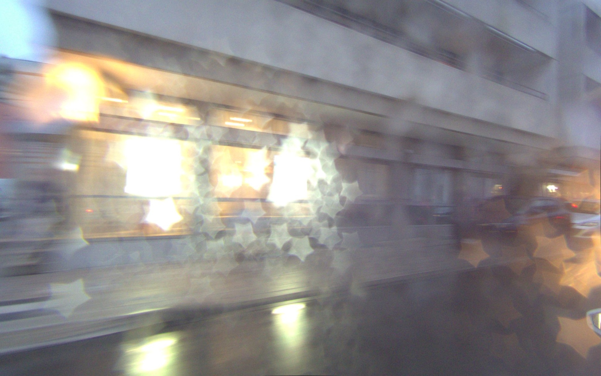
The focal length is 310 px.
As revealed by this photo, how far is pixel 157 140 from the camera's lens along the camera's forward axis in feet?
22.7

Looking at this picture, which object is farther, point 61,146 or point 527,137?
point 527,137

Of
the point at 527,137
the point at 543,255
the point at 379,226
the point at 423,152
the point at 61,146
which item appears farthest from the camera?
the point at 527,137

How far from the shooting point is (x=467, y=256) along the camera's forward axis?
8341 mm

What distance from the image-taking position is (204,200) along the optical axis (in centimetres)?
725

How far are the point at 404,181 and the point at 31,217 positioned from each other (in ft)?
32.7

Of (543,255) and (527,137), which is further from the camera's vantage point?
(527,137)

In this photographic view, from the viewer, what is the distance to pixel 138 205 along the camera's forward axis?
694 cm

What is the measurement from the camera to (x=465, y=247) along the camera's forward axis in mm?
8558

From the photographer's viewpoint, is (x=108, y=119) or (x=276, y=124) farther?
(x=276, y=124)

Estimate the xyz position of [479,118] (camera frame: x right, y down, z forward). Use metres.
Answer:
(5.67, -2.21, 9.86)

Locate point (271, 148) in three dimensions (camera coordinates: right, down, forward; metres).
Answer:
(-0.83, -1.07, 8.29)

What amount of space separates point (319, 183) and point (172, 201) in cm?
379

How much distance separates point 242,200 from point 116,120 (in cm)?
303

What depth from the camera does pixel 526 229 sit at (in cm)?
817

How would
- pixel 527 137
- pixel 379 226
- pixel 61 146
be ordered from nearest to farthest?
pixel 61 146
pixel 379 226
pixel 527 137

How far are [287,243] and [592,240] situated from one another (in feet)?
34.4

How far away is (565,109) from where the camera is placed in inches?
547

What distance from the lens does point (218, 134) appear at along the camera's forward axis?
716 cm

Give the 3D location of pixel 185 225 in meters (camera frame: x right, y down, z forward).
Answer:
(-2.68, 0.77, 7.04)

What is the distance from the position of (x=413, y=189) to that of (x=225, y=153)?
7.10 metres

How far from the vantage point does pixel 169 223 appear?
7.15 m

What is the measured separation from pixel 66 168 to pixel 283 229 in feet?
15.9
